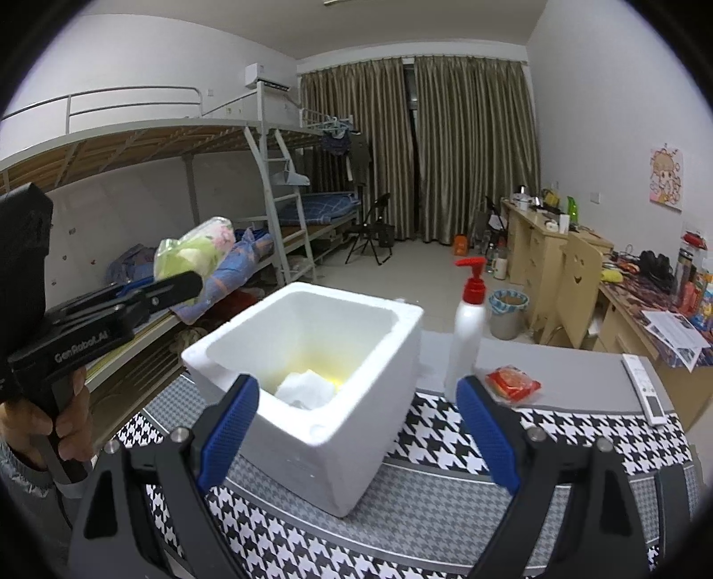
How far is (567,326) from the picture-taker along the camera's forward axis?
3.096 feet

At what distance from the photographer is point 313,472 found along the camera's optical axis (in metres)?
0.164

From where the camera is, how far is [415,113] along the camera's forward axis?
3.073 m

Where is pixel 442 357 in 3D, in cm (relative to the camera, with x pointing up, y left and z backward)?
(-9.2, -14.4, -44.0)

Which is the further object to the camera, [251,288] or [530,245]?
[251,288]

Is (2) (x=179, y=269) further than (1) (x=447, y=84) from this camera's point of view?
No

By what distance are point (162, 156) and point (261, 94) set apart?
39.40 inches

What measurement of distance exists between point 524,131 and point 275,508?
158.33 inches

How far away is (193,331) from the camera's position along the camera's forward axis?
1539mm

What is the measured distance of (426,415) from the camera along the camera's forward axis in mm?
337

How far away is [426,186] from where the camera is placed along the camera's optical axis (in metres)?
3.372

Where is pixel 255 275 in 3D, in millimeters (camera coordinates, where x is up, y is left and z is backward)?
(255, 935, -2389)

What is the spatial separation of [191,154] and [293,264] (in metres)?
1.548

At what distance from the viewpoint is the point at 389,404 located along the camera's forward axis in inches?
9.16

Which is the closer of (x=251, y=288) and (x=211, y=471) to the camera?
(x=211, y=471)

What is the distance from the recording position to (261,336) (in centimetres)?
29.1

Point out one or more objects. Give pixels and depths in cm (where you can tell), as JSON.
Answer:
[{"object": "white remote", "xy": [644, 388]}, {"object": "foam box", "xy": [348, 428], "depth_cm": 16.2}, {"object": "houndstooth cloth", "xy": [446, 526], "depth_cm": 19.6}, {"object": "small red packet", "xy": [513, 381], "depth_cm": 34.0}]

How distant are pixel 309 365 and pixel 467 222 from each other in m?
3.655
